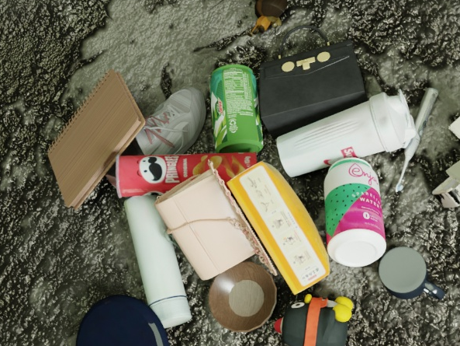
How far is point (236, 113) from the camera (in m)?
1.188
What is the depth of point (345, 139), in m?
1.121
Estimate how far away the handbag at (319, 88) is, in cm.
123.8
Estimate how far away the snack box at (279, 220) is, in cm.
110.4
